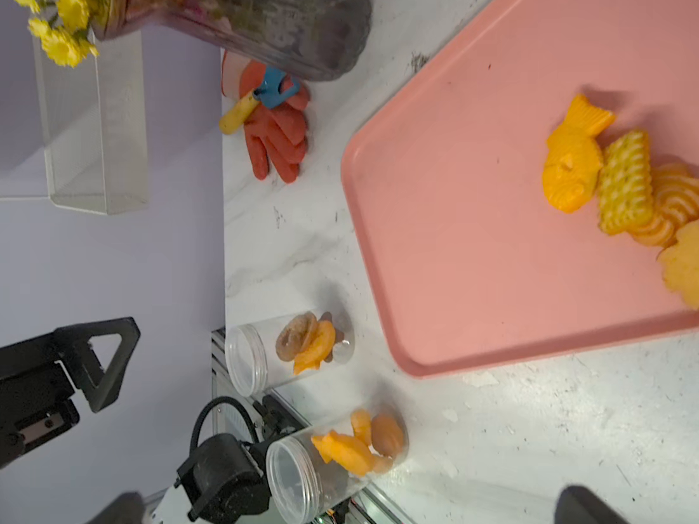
Report the longest visible dimension of the jar at pixel 319,464. -> 0.135 m
The orange glove and the pink tray: which is further from the camera? -> the orange glove
If I'm looking through this camera, how far away is the jar at pixel 319,464? -> 0.364 m
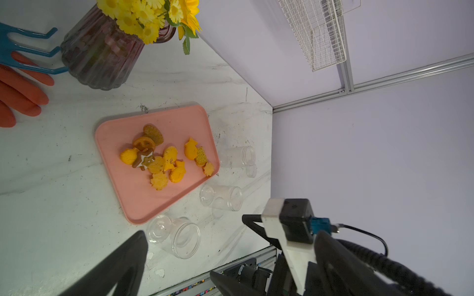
The pink tray and the vase: which is further from the camera? -> the pink tray
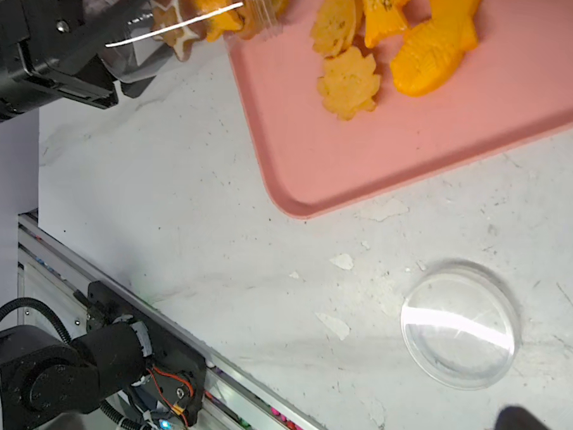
The lid at pixel 456,314 and the pink tray: which is further from the camera? -> the lid
